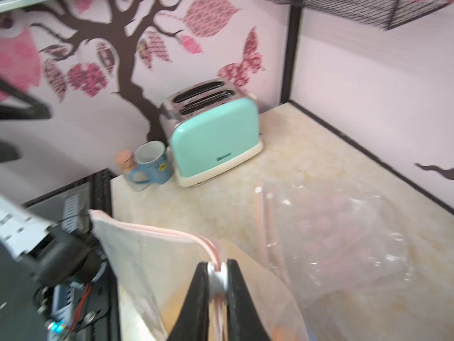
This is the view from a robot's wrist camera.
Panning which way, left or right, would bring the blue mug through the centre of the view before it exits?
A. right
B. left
B. left
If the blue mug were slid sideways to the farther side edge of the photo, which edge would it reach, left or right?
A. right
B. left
A. right
